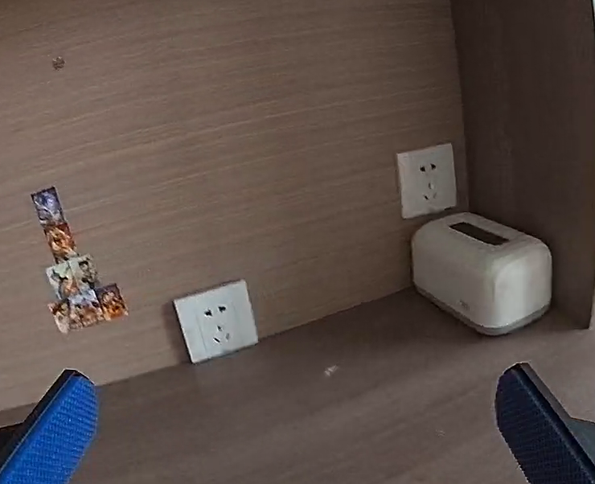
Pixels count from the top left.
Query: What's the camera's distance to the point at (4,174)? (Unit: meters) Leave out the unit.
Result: 0.439
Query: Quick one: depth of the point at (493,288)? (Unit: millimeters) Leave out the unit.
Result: 491
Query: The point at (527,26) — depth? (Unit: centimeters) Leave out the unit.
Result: 45.7
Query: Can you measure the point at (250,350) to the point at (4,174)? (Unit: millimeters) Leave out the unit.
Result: 343
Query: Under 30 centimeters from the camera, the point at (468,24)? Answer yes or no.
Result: No
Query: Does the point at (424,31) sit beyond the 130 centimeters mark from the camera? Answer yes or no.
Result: No
